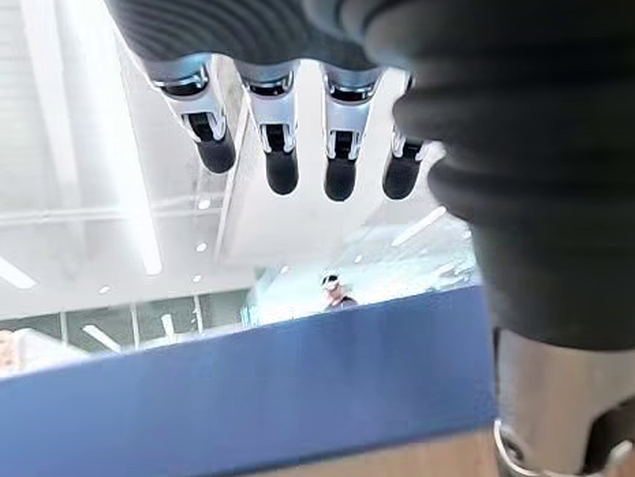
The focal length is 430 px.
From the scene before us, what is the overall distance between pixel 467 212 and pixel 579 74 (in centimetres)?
2.1

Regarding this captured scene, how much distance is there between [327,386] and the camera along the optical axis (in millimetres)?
108

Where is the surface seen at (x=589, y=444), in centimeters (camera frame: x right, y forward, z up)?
(4.7, 7.2, -3.6)

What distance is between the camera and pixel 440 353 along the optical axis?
0.108 metres

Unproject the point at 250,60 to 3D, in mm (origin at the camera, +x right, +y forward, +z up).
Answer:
(-14, 95, 36)

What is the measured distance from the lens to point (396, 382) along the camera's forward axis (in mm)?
107

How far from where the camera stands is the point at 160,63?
100mm

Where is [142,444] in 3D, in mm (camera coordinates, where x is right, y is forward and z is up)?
(-46, 106, -54)

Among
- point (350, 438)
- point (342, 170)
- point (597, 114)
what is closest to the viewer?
point (597, 114)

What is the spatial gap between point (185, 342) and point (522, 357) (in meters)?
0.082

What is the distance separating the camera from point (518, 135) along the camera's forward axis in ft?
0.180

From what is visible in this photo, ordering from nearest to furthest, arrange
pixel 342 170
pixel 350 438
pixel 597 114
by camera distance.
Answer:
pixel 597 114 < pixel 350 438 < pixel 342 170

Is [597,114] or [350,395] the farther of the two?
[350,395]

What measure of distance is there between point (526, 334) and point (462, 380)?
0.043 metres

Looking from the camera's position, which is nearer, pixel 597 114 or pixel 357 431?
pixel 597 114

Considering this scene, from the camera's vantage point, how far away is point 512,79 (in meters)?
0.053

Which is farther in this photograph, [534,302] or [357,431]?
[357,431]

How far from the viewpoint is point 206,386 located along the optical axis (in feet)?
0.358

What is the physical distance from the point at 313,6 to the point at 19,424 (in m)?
0.123

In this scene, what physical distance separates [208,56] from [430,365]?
0.307 ft

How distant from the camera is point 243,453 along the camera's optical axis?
105mm

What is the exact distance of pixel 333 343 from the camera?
0.110 m

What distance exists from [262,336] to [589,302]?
0.247 feet
